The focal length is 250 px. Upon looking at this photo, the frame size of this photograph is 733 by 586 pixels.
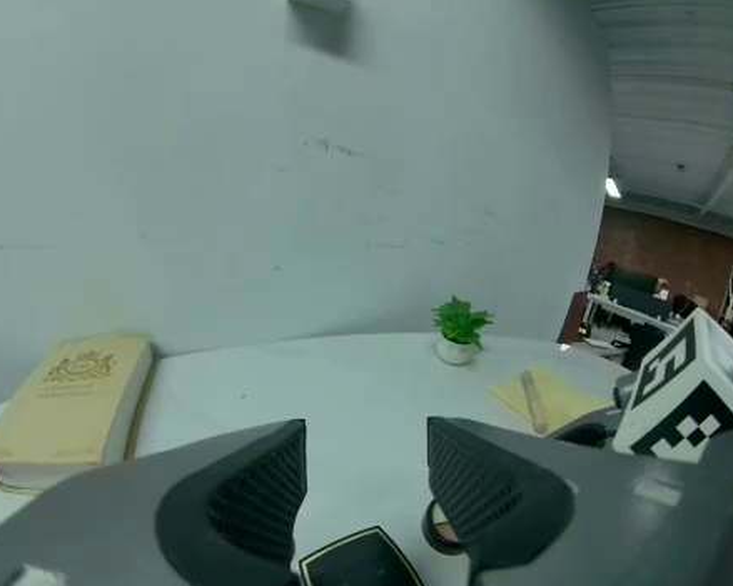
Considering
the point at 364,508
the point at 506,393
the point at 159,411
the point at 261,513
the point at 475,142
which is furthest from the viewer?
the point at 475,142

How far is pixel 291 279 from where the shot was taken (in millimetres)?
390

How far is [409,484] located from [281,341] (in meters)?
0.298

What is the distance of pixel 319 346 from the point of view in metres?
0.411

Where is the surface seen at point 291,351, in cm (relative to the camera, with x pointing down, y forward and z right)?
(9.2, 38.5, -12.0)

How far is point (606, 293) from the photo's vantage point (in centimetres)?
255.6

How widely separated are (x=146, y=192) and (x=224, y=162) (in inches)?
4.28

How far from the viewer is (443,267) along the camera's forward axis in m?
0.565

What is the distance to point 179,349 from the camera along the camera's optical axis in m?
0.324

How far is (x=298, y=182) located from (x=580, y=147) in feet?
4.222

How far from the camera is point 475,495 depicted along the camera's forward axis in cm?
6.1

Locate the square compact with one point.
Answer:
[363,585]

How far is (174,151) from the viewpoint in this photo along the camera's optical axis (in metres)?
0.251

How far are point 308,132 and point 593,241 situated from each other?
186.6 centimetres

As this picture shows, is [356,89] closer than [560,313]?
Yes

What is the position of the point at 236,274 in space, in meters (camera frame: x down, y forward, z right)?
(-0.027, 0.343, -0.189)

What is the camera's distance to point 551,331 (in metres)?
1.224

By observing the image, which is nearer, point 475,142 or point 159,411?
point 159,411
